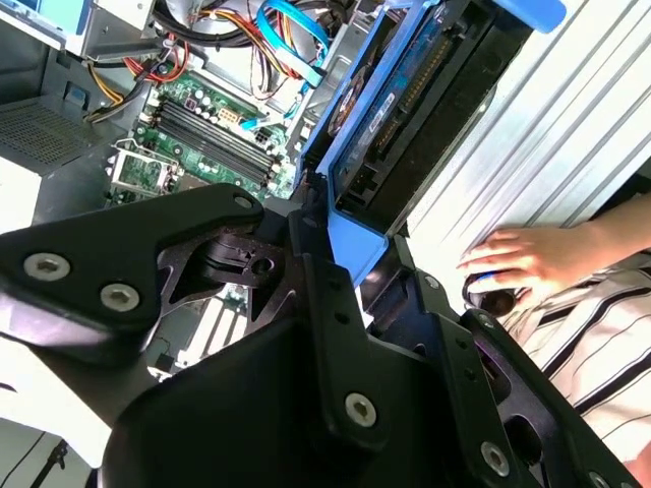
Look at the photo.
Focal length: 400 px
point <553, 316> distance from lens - 60.6 cm
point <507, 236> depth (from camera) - 48.4 cm
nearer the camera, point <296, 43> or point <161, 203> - Point <161, 203>
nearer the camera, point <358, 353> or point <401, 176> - Point <358, 353>
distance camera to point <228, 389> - 6.4 cm
